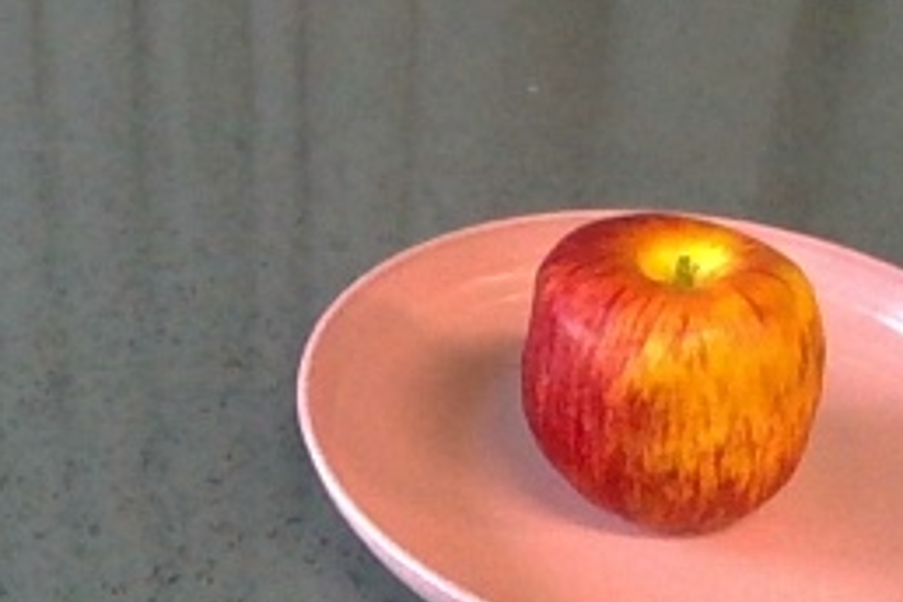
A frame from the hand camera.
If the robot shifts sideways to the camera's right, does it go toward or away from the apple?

toward

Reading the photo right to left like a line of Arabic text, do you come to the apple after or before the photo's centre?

before

